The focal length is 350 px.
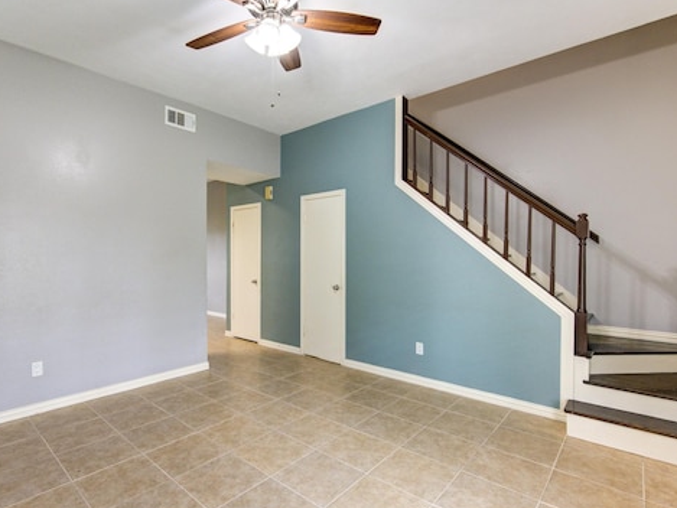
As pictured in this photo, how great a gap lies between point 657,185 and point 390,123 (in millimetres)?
2484

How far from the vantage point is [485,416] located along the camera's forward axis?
3086 mm

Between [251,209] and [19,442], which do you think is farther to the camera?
[251,209]

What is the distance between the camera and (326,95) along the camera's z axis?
377 centimetres

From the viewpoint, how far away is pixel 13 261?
102 inches

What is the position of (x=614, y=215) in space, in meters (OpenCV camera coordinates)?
(2.59, -0.36, 3.69)

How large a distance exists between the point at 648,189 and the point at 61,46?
208 inches

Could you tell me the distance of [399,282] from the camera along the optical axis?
3.93 meters

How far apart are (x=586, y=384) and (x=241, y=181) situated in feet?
14.9

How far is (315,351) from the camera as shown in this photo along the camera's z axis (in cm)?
459

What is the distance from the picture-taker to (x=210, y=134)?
4.03 m

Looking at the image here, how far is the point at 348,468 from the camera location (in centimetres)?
223

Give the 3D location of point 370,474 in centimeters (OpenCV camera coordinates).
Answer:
(17, 135, 218)

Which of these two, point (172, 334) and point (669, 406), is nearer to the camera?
point (669, 406)

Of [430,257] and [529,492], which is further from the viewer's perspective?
[430,257]

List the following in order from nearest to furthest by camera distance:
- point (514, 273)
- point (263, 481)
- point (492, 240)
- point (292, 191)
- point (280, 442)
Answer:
1. point (263, 481)
2. point (280, 442)
3. point (514, 273)
4. point (492, 240)
5. point (292, 191)

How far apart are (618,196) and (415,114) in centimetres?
232

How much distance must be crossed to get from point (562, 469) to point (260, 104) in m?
4.07

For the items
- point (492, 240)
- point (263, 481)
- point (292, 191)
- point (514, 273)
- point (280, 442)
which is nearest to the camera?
point (263, 481)

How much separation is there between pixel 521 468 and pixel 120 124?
4290 millimetres

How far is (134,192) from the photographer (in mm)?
3368

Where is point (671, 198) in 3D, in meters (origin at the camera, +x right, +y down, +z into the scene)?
(2.91, -0.49, 3.47)

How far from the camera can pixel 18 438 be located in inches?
91.8
